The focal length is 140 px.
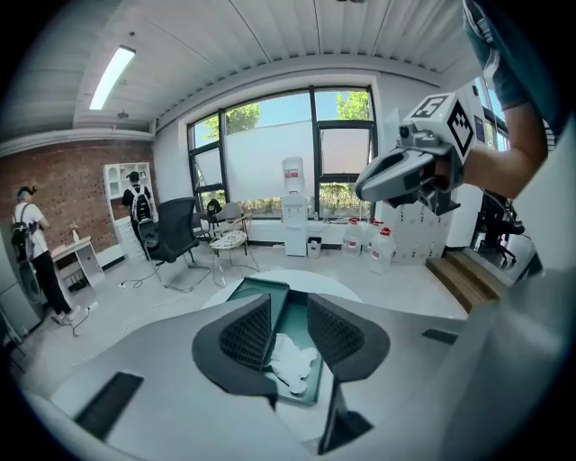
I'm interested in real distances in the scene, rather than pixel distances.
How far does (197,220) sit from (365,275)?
8.872 feet

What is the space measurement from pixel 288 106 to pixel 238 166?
139.1 cm

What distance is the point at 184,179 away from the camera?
2428mm

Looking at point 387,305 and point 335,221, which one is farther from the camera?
point 335,221

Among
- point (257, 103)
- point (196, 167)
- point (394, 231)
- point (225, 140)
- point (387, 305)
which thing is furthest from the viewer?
point (196, 167)

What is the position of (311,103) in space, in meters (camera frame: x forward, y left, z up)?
(1.715, -0.392, 2.006)

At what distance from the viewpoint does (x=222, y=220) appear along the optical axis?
92.09 inches

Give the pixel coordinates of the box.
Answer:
[271,291]

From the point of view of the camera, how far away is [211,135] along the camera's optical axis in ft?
7.412

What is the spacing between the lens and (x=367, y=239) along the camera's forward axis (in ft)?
5.758

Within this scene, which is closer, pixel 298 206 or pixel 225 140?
pixel 298 206

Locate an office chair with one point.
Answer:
(175, 239)

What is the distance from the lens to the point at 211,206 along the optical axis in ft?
8.168

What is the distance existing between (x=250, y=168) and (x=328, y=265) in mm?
2083

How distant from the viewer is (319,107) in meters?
1.753

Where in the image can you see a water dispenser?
[294,203]

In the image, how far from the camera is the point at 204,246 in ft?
7.844

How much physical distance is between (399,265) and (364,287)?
0.740 meters

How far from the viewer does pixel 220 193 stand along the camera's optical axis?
264.3 cm

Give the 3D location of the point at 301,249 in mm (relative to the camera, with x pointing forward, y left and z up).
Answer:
(1923, -207, -308)
